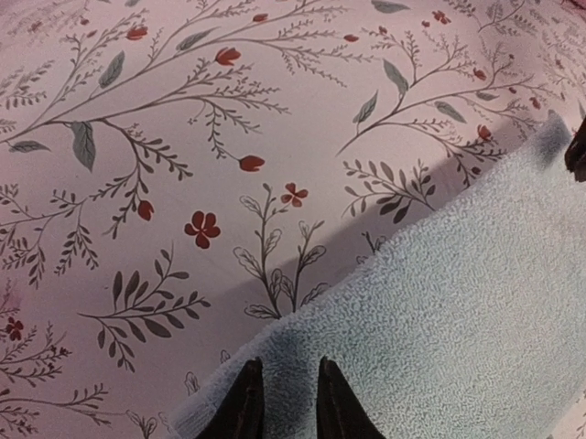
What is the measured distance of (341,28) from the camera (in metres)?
0.180

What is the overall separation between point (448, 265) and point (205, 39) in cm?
18.8

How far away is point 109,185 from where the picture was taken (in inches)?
5.64

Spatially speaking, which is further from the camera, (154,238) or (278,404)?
(154,238)

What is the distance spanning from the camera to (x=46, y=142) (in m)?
0.148

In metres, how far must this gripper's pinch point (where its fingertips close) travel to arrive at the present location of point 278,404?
0.025

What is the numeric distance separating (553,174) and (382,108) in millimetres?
121

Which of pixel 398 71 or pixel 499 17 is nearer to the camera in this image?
pixel 398 71

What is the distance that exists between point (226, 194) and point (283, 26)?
0.393 ft

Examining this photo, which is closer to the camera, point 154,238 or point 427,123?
point 154,238

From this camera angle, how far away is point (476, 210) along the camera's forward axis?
0.432ft

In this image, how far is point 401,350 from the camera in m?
0.115

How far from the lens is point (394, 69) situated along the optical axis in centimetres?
17.3

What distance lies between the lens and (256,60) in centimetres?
16.8

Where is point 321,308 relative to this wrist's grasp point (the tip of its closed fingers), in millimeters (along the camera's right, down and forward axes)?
(12, -16, 21)

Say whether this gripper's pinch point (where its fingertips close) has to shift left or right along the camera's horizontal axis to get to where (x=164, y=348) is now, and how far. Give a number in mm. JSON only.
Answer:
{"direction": "left", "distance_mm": 57}

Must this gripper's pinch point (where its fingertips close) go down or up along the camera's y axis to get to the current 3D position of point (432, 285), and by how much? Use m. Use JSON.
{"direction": "up", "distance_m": 0.021}

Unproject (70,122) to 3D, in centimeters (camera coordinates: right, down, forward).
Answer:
(-13.4, -5.7, 15.2)

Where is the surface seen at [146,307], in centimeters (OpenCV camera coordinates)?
(-6.6, 4.3, 12.9)

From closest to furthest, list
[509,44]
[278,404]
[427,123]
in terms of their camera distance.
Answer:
1. [278,404]
2. [427,123]
3. [509,44]

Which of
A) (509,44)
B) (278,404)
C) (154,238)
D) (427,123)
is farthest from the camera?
(509,44)

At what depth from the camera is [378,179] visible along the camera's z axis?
0.499 feet

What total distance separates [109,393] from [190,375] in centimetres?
4.5

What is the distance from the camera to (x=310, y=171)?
5.94 inches

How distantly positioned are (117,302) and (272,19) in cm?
19.1

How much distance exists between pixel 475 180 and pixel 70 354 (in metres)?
0.236

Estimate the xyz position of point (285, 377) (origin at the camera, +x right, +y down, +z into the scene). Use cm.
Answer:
(-0.2, 6.1, 10.7)
